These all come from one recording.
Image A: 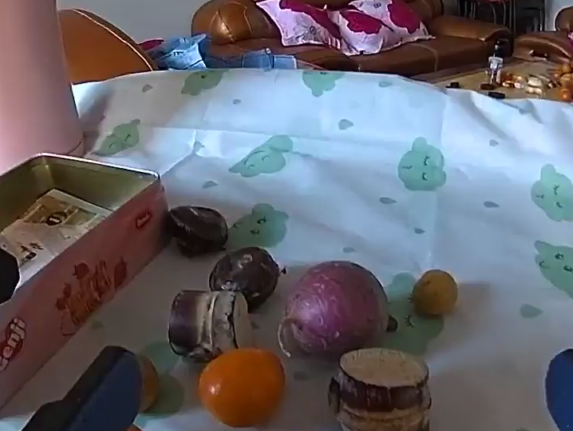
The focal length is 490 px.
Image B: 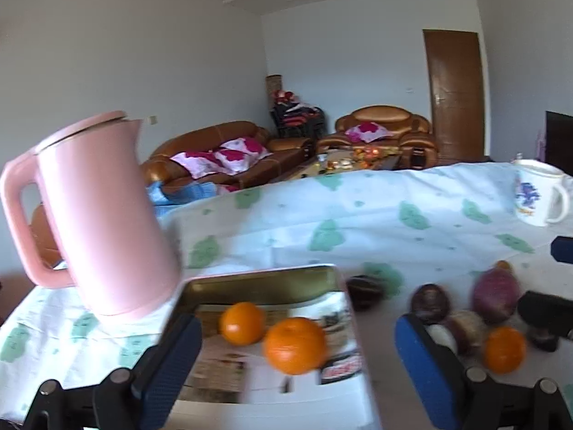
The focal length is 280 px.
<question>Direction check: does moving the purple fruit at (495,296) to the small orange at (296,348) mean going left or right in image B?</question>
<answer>left</answer>
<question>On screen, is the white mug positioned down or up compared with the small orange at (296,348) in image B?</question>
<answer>up</answer>
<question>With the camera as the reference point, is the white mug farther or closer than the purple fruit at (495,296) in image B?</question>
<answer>farther</answer>
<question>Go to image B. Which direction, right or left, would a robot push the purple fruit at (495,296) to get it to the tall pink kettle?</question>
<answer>left</answer>
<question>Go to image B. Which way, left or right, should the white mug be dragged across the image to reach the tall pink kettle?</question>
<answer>left</answer>
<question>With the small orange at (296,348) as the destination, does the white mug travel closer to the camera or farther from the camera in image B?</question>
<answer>closer</answer>
